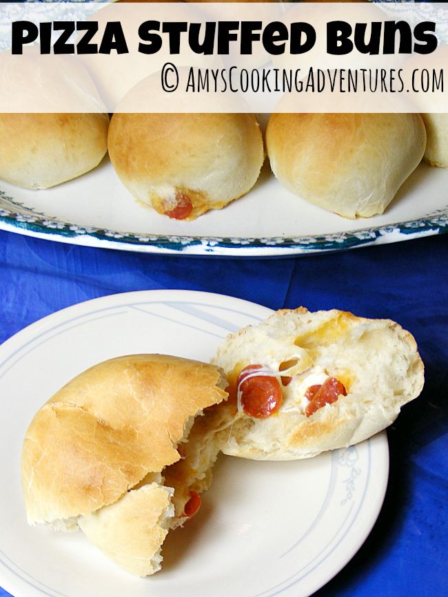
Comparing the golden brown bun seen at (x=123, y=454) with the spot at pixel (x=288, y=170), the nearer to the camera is the golden brown bun seen at (x=123, y=454).
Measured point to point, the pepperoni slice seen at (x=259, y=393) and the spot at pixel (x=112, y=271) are 0.147 m apart.
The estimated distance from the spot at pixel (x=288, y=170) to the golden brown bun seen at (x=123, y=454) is 0.226 m.
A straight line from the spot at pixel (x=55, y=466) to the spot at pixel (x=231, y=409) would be 0.081 m long.
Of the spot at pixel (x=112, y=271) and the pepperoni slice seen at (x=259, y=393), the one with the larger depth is the spot at pixel (x=112, y=271).
